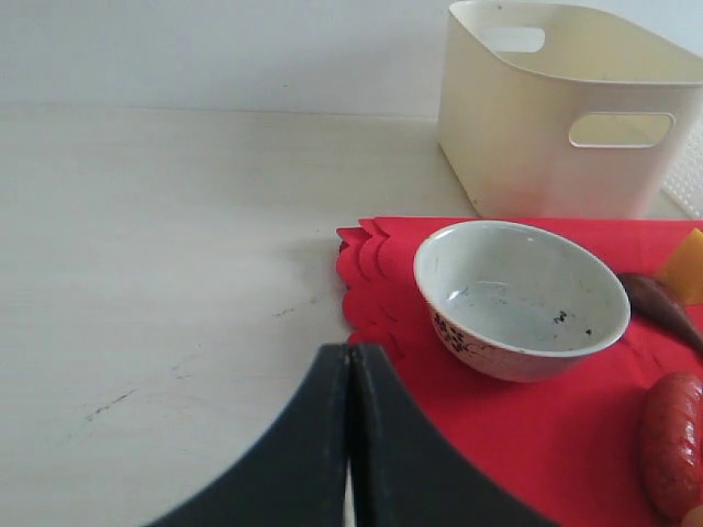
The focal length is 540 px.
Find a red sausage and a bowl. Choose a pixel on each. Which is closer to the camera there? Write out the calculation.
Red sausage: pixel (670, 433), depth ≈ 27.3 cm
Bowl: pixel (523, 302), depth ≈ 37.0 cm
Compare the depths: 27.3 < 37.0
Answer: red sausage
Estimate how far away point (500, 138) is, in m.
0.432
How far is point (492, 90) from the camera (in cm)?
42.3
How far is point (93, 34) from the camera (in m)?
0.613
